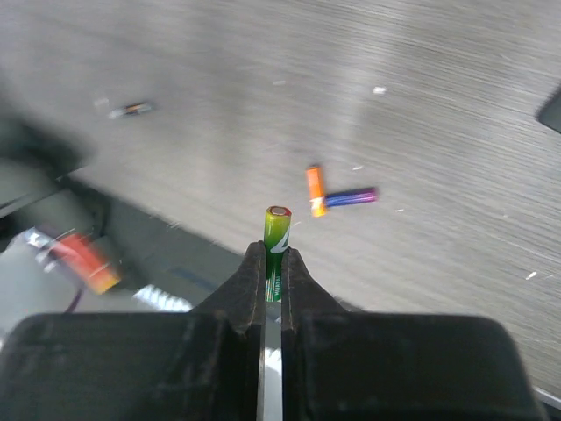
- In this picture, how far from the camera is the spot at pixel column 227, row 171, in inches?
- The spot at pixel column 227, row 171 sits about 13.0 inches away.
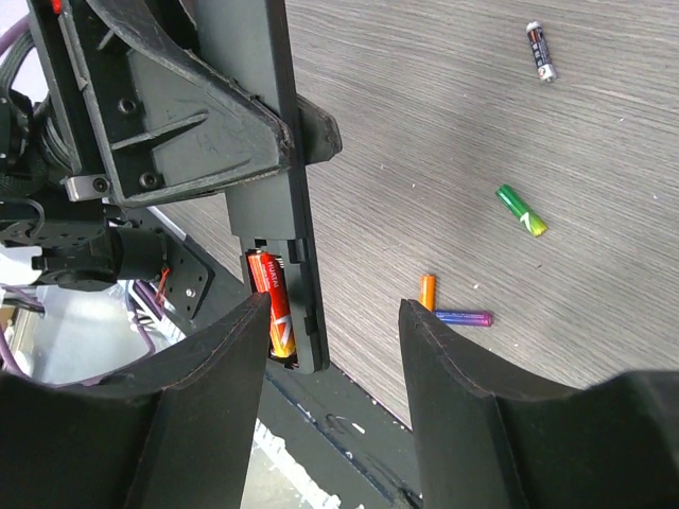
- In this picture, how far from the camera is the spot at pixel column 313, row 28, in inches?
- The spot at pixel column 313, row 28 sits about 15.7 inches away.
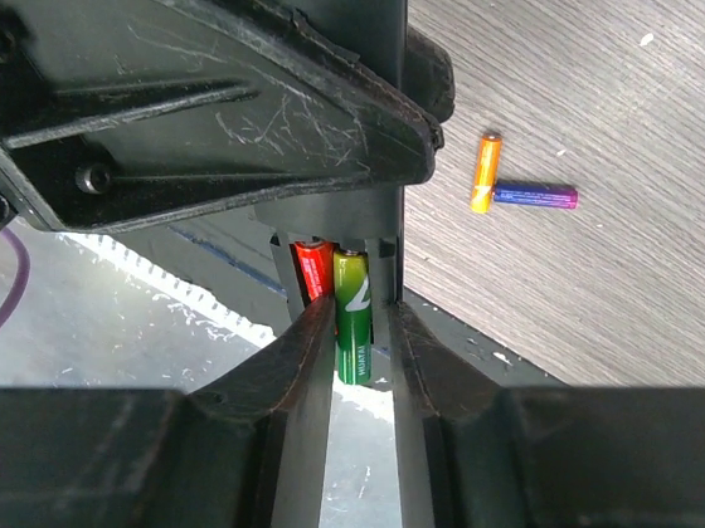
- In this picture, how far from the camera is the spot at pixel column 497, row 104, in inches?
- The spot at pixel column 497, row 104 sits about 9.6 inches away.
